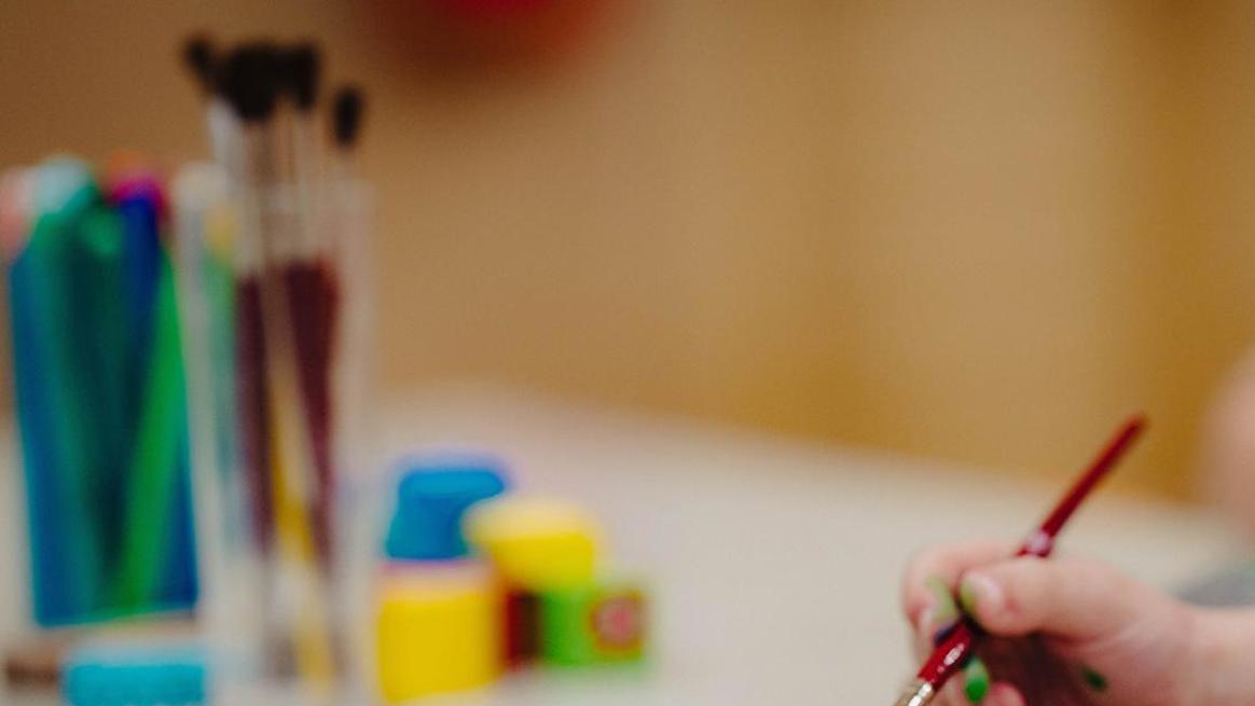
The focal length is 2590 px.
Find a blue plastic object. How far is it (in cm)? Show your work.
Pixel: (135, 676)
Edges: (60, 678), (207, 676)
Size in the image = √((207 − 60)² + (678 − 676)²) = 147 px
True size ≈ 4.7 cm
Distance from the camera = focal length × true size ÷ size in the image = 2590 × 4.7 ÷ 147 = 82.8 cm
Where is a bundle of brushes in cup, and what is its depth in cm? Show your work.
Pixel: (276, 359)
Edges: (266, 43), (292, 680)
Size in the image = √((292 − 266)² + (680 − 43)²) = 638 px
True size ≈ 19.5 cm
Distance from the camera = focal length × true size ÷ size in the image = 2590 × 19.5 ÷ 638 = 79.2 cm
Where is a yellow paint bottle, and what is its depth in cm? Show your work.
Pixel: (437, 630)
Edges: (399, 702), (473, 564)
Size in the image = √((473 − 399)² + (702 − 564)²) = 157 px
True size ≈ 5.1 cm
Distance from the camera = focal length × true size ÷ size in the image = 2590 × 5.1 ÷ 157 = 84.1 cm
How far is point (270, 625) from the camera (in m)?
0.801
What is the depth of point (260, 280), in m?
0.779
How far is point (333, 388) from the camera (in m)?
0.794
